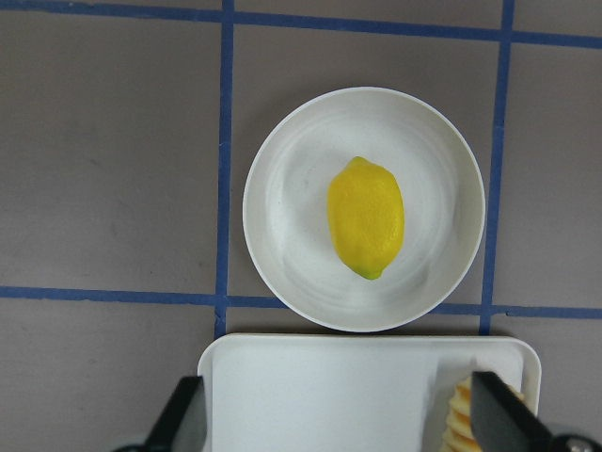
Q: camera to point (125,240) distance pls
A: 37.6 centimetres
Q: Compute the depth of point (535,91) in camera coordinates.
A: 37.5 centimetres
Q: Is the camera more than 16 centimetres away from point (285,263)?
A: Yep
Q: distance from camera to point (143,45)?
A: 35.9 centimetres
Q: Please determine how far apart point (535,91) and point (227,50) are.
A: 26.5 centimetres
Q: Depth reading at point (170,123)?
A: 36.7 centimetres
Q: distance camera point (227,50)
A: 36.2 centimetres
Q: Say the depth of point (120,60).
A: 36.0 centimetres
